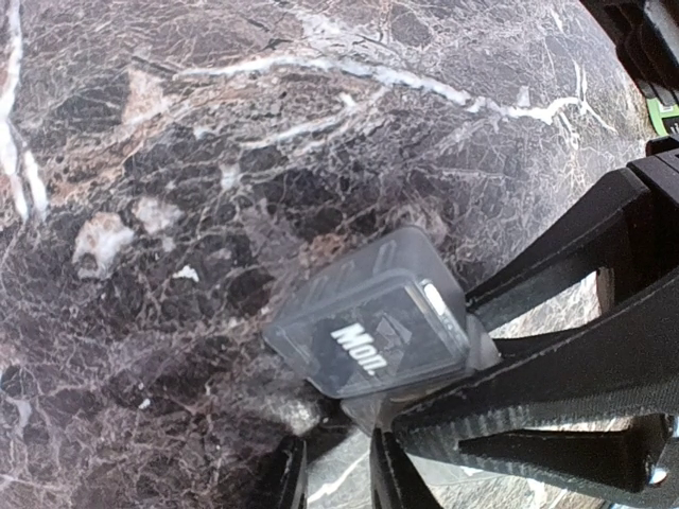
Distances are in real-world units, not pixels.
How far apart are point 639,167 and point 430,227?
0.230 ft

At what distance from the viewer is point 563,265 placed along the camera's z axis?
8.6cm

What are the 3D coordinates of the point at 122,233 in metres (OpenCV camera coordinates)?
(-0.048, -0.005, 0.075)

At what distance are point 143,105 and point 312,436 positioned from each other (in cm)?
10.0

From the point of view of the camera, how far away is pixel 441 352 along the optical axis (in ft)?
0.236

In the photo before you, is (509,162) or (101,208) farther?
(509,162)

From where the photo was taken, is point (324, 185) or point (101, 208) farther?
point (324, 185)

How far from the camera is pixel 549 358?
2.20 inches

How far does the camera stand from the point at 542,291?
92 mm

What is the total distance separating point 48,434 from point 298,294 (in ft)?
0.258

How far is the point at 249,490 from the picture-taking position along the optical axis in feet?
0.296

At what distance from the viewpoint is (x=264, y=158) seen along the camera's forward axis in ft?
0.288

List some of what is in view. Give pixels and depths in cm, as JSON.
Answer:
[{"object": "small translucent grey pill box", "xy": [371, 323], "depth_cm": 7.2}]

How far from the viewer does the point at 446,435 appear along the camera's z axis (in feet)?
0.219

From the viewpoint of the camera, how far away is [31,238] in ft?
0.216

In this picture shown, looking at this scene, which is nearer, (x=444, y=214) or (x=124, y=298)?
(x=124, y=298)

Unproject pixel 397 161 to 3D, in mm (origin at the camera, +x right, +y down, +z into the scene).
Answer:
(20, -27, 103)

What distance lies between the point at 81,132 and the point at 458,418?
10.4cm
